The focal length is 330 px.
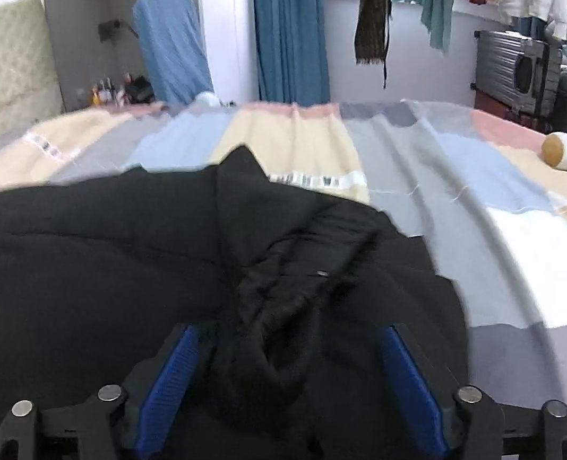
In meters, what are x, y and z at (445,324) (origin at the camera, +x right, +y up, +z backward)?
(0.074, -0.043, -0.132)

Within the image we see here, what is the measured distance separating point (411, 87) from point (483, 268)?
6.203 feet

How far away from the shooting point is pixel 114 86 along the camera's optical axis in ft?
3.78

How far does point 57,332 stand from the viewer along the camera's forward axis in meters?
0.11

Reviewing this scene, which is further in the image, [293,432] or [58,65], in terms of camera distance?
[58,65]

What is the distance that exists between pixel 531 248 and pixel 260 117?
505 mm

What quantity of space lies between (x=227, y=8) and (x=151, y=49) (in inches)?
26.08

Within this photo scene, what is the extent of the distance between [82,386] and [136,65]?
1.39m

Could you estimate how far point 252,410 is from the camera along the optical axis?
101 mm

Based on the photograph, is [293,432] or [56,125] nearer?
[293,432]

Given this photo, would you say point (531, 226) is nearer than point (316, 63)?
Yes

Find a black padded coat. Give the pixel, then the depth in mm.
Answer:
[130,281], 141 mm

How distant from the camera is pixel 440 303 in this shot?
0.14 meters

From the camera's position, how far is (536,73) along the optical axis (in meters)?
1.06

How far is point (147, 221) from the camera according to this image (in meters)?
0.16

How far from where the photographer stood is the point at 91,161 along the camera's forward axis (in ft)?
1.68

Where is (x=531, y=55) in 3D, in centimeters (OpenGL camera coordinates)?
(114.3, 83.0, -102.3)

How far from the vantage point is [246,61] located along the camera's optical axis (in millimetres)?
1555

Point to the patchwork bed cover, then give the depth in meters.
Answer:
[530,250], 0.274 meters
